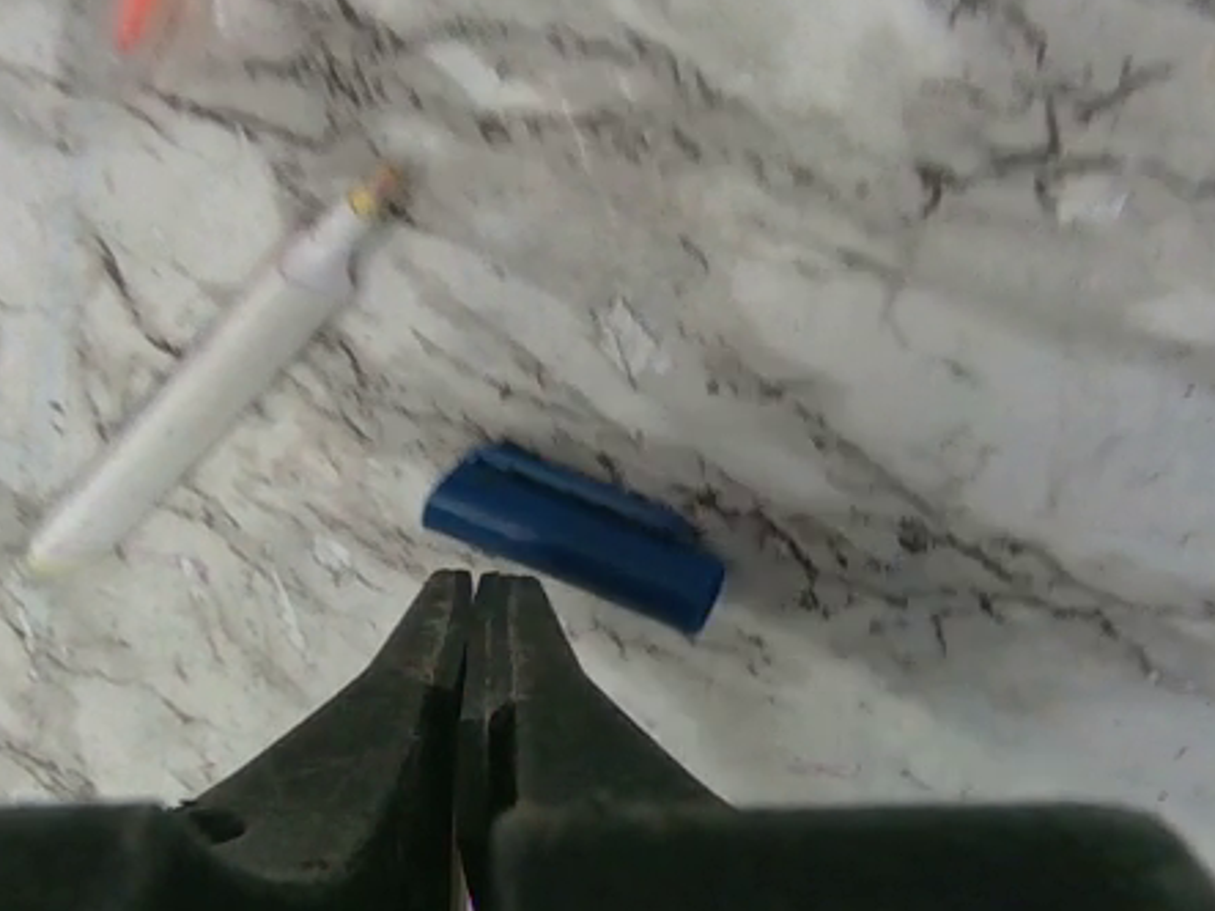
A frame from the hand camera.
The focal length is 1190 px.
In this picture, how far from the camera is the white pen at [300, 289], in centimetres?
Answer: ~16.3 cm.
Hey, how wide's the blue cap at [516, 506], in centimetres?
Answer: ~1.4 cm.
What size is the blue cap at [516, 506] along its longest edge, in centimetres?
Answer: ~4.1 cm.
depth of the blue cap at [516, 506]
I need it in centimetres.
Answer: ~16.3 cm.
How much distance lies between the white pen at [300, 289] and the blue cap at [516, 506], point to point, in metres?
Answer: ~0.042 m.
